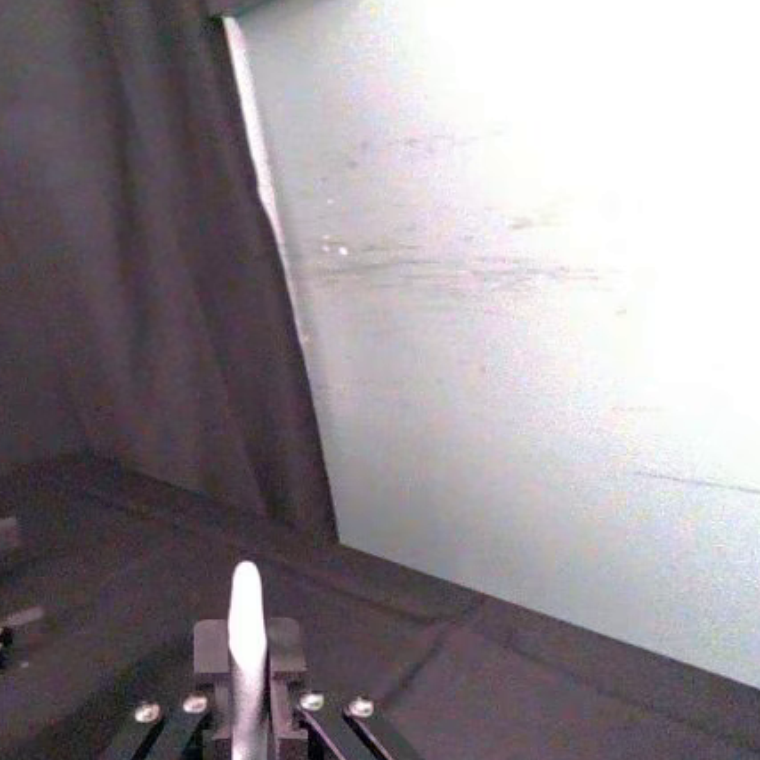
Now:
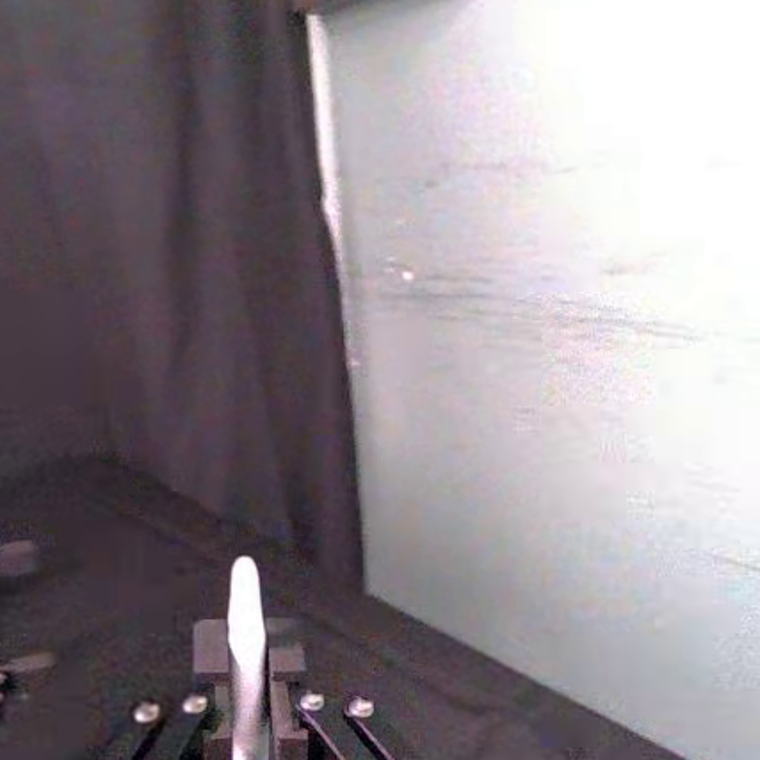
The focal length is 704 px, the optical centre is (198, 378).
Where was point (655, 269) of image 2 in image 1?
[557, 219]
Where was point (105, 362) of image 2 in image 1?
[70, 363]
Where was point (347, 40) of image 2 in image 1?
[262, 37]
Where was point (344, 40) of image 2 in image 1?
[259, 38]
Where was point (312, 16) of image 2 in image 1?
[227, 19]
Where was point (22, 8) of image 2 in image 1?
out of view
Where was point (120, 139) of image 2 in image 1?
[59, 151]
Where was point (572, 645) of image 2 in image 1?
[530, 574]
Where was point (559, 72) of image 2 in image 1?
[453, 49]
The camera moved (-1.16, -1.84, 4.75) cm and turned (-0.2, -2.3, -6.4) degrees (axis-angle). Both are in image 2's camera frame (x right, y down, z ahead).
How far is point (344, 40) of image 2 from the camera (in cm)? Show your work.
Match in image 1: (259, 38)
Lens distortion: small
Corrected for the turn = (259, 38) rotated by (0.2, 2.3, 6.4) degrees = (326, 44)
Disparity in x = 326 - 344 = -18 px
Pixels from centre = 326 - 198 = 128 px
Depth = (focal length × move right - pixels from centre × move ahead) / disparity = (704 × (-1.16) - 128 × 4.75) / (-18) = (-816.64 - 608) / (-18) = -1424.64 / (-18) = 79.1 cm
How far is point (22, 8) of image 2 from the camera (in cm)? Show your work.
Match in image 1: out of view, so can't triangulate
Depth by eye ≈ 72.0 cm
